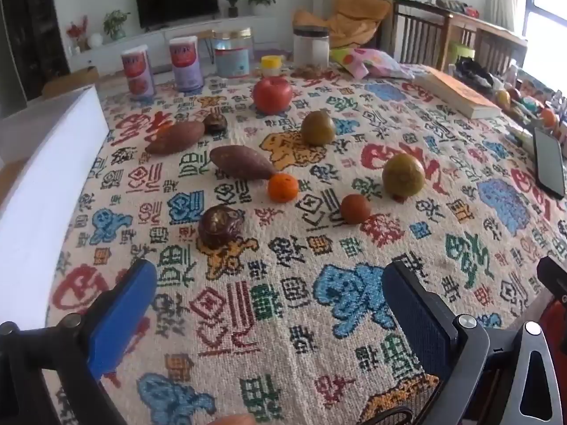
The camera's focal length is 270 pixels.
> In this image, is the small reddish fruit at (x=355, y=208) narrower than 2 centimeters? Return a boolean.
False
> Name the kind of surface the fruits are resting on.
A table covered with a patterned cloth
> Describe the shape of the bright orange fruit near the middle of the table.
Round, like a ball
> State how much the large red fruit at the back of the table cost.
I can't tell what the red fruit cost from the photo.
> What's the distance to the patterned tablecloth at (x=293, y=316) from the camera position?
About 20.0 centimeters.
